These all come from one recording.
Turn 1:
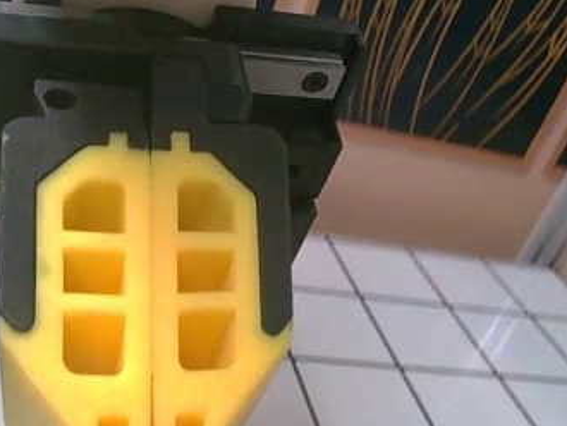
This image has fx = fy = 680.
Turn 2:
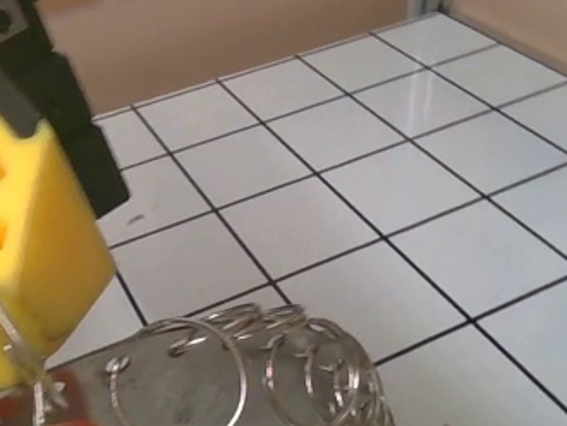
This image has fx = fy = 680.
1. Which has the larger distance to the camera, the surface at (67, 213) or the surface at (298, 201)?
surface at (298, 201)
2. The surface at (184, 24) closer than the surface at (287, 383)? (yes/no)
no
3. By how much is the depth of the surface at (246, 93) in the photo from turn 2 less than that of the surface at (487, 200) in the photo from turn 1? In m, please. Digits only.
0.136
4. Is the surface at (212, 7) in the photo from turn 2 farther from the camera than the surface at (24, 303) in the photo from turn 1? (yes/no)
yes
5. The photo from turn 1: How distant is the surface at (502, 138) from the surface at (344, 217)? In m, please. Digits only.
0.201
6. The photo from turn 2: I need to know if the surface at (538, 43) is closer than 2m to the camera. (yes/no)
yes
